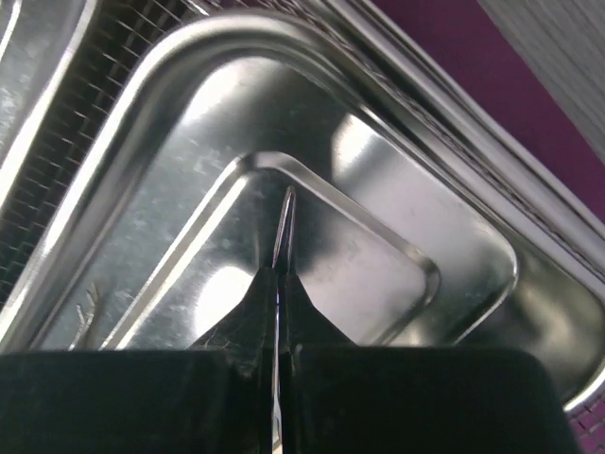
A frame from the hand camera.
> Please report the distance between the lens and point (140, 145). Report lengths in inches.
5.1 in.
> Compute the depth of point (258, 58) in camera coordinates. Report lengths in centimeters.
12.3 cm.
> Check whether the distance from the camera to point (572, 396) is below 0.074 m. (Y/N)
N.
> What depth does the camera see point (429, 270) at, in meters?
0.163 m.
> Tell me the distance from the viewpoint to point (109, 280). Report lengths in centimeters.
15.2 cm.
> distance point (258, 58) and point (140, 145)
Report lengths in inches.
1.8 in.
